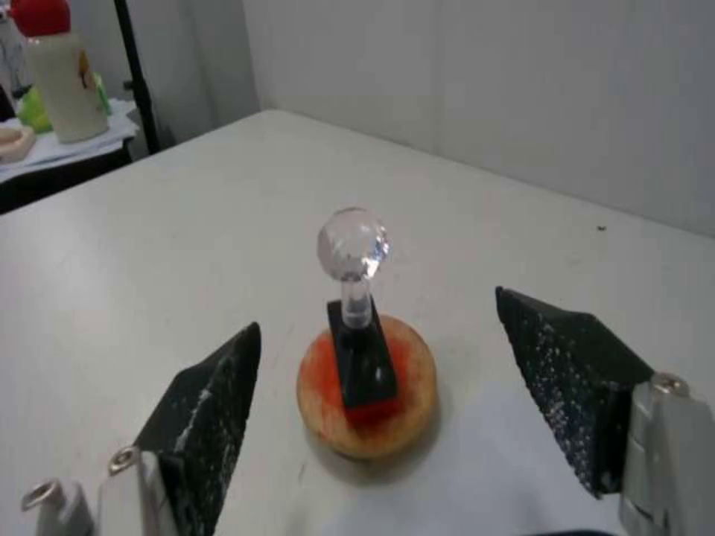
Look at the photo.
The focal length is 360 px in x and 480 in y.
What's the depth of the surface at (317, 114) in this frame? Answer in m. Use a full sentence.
The camera is separated from the surface at (317, 114) by 0.51 m.
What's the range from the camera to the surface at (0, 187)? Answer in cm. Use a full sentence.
Measured from the camera, the surface at (0, 187) is 57 cm away.
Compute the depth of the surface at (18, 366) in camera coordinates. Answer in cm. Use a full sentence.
The surface at (18, 366) appears at a camera distance of 22 cm.
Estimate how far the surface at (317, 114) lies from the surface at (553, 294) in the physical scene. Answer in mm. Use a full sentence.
The direct distance between the surface at (553, 294) and the surface at (317, 114) works out to 371 mm.
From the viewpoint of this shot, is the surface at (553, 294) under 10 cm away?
No
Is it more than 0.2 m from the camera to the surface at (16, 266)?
Yes
